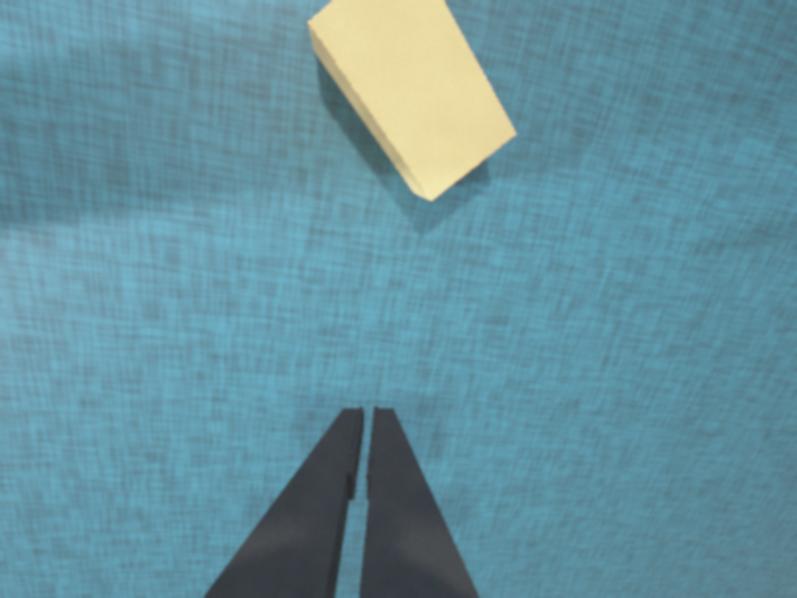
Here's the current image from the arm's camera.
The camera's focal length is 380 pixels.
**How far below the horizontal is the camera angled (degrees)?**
68 deg

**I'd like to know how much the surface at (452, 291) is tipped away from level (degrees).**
0 deg

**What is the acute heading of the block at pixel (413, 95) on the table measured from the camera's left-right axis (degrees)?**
53 deg

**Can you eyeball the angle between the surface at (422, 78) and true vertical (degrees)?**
90 deg

